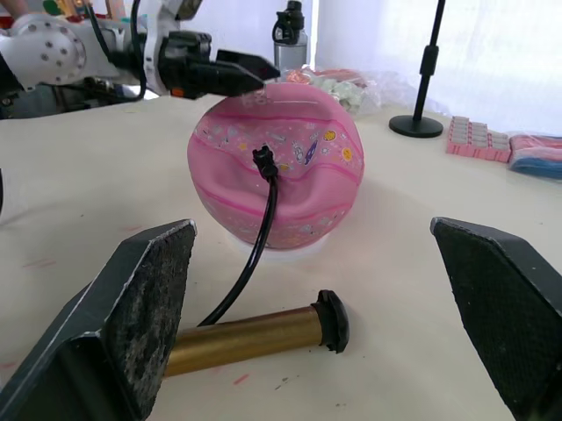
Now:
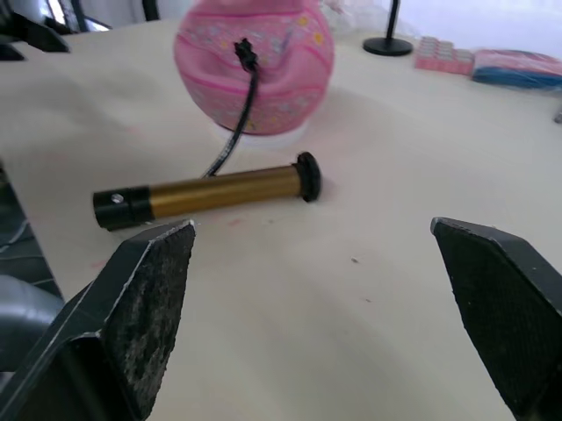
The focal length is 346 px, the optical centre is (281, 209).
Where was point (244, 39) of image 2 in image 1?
[264, 146]
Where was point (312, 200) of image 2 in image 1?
[338, 352]
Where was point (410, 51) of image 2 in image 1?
[440, 132]
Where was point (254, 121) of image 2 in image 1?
[271, 241]
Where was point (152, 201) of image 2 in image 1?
hidden
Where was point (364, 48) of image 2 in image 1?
[391, 127]
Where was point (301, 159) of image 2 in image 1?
[324, 297]
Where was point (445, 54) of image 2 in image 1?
[480, 139]
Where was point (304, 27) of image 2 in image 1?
[331, 142]
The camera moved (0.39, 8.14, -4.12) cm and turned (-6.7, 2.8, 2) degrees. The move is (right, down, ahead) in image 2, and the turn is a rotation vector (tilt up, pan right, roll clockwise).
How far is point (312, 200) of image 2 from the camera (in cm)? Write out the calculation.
In image 1: (338, 352)
Lens distortion: small
Corrected for the turn = (338, 352) rotated by (6.7, -2.8, -2) degrees = (323, 304)
Parallax in y = 304 − 200 = 104 px
Pixels from centre = 304 − 209 = 95 px
Depth = (focal length × move down − pixels from centre × move ahead) / parallax = (346 × 8.14 − 95 × (-4.12)) / 104 = (2816.44 − (-391.4)) / 104 = 3207.84 / 104 = 30.8 cm
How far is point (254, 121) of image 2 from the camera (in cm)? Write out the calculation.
In image 1: (271, 241)
Lens distortion: small
Corrected for the turn = (271, 241) rotated by (6.7, -2.8, -2) degrees = (255, 201)
Parallax in y = 201 − 121 = 80 px
Pixels from centre = 201 − 209 = -8 px
Depth = (focal length × move down − pixels from centre × move ahead) / parallax = (346 × 8.14 − (-8) × (-4.12)) / 80 = (2816.44 − 32.96) / 80 = 2783.48 / 80 = 34.8 cm
